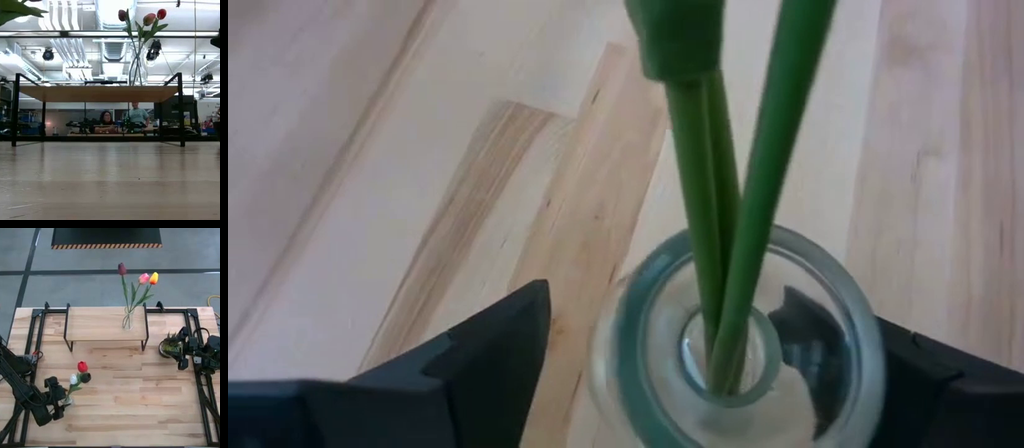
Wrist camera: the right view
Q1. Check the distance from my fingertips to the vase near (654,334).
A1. About 0.035 meters.

